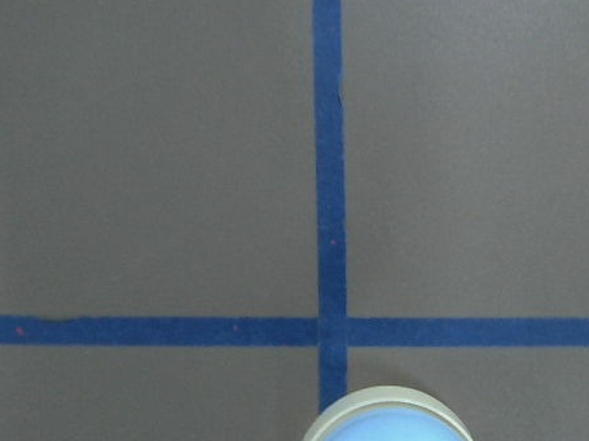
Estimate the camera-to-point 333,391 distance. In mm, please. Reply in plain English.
Relative to the camera, point 333,391 sits at a depth of 209 millimetres.
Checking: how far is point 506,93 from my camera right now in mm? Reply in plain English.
Point 506,93 lies at roughly 205 millimetres from the camera.
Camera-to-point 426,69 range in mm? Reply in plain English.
Point 426,69 lies at roughly 207 millimetres from the camera.
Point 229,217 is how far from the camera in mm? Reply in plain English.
The camera is separated from point 229,217 by 211 millimetres.
